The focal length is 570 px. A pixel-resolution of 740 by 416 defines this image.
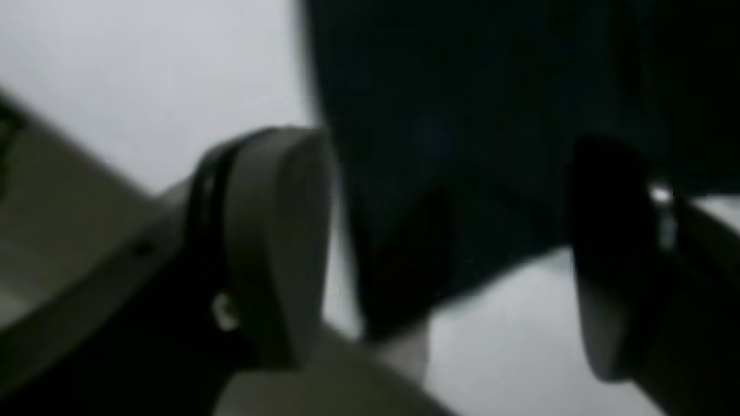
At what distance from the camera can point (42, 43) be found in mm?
126

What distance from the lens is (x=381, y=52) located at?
6.37 inches

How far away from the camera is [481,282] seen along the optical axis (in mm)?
182

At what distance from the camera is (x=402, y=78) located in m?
0.166

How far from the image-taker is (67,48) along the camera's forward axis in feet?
0.420

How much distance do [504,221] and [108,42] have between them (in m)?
0.121

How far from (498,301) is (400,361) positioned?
3.9 cm

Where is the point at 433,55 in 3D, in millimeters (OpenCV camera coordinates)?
(19, -45, 169)

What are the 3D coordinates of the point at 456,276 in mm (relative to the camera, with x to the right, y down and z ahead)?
(28, 22, 178)

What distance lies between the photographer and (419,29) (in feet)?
0.544

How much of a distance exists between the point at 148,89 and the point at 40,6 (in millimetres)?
25

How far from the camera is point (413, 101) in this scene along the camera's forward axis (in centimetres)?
16.8

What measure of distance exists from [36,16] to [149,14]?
2.1cm

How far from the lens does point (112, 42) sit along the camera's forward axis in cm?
13.2

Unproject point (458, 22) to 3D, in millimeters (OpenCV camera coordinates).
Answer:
(27, -57, 172)

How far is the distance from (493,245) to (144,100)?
4.27 inches

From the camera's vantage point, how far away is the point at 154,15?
135mm
